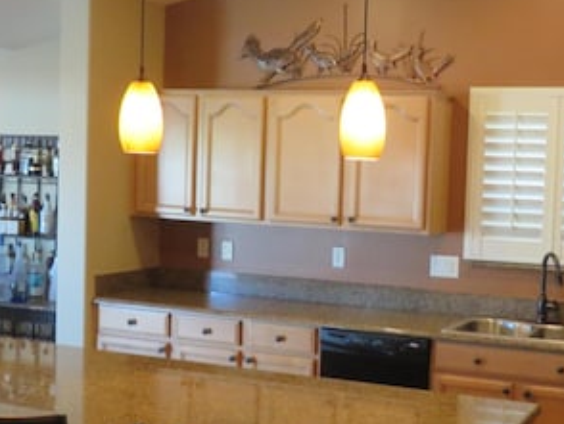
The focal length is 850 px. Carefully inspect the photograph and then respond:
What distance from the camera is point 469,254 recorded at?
4389mm

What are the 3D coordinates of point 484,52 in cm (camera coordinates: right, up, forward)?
(107, 84, 440)

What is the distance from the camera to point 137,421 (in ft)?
8.26

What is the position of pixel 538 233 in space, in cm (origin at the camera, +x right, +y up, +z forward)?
(130, -11, 419)

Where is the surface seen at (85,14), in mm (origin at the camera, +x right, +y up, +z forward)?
(-1065, 1089, 4933)

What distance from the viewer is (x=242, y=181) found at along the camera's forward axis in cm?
479

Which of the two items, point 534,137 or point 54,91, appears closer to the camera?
point 534,137

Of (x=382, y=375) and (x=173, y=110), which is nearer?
(x=382, y=375)

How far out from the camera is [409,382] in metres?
4.02

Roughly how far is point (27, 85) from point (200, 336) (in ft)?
8.91

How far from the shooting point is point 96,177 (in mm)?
4980

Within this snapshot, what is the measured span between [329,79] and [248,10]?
68 cm

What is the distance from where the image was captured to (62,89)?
502 centimetres

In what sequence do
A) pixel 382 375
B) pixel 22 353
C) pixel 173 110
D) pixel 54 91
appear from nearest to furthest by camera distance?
pixel 22 353 → pixel 382 375 → pixel 173 110 → pixel 54 91

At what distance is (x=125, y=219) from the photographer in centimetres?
520

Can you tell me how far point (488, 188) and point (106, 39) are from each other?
91.2 inches

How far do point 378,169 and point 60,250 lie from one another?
1.92m

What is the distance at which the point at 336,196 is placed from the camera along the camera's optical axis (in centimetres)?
451

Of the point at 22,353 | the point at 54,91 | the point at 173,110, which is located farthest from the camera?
the point at 54,91

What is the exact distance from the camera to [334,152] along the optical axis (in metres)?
4.51

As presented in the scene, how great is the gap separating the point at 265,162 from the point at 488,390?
68.8 inches

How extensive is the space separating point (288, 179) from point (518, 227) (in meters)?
1.27

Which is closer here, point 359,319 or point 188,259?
point 359,319
